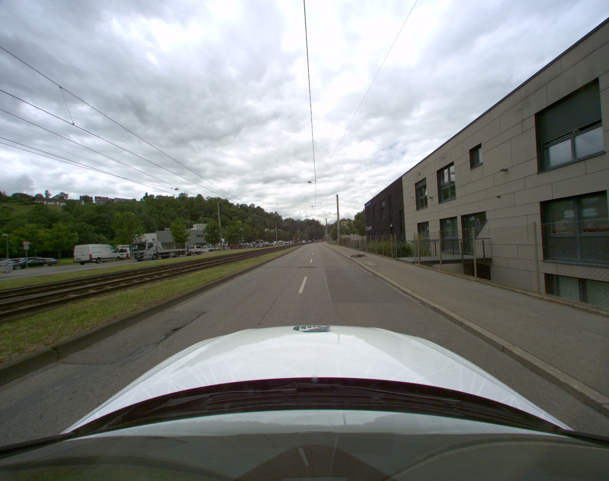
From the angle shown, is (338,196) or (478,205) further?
(338,196)

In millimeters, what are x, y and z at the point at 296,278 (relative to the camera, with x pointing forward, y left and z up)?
(9287, 497, -1581)

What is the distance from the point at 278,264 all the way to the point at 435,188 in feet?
40.9

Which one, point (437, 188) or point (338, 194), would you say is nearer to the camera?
point (437, 188)

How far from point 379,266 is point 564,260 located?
6754mm

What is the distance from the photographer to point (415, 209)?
20.0 metres

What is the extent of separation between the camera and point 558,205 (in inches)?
331

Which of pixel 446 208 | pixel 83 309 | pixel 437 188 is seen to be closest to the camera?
pixel 83 309

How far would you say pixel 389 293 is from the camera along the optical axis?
642 cm

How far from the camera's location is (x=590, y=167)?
23.6ft

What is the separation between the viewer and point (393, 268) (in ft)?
35.5

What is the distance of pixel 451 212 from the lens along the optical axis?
14.7 meters

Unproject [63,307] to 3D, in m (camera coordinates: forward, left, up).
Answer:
(5.53, 5.94, -1.64)

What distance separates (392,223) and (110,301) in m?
25.4

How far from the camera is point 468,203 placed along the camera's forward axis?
1308cm

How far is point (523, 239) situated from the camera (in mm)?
9676

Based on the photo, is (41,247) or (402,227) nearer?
(402,227)

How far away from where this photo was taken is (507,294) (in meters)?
5.30

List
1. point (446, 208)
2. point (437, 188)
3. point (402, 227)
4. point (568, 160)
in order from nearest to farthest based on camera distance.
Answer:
point (568, 160), point (446, 208), point (437, 188), point (402, 227)

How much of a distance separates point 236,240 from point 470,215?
6372 centimetres

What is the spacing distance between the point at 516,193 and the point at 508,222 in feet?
4.30

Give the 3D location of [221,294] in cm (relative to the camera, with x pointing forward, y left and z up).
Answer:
(656, 251, -158)

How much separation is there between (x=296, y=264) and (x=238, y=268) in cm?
409
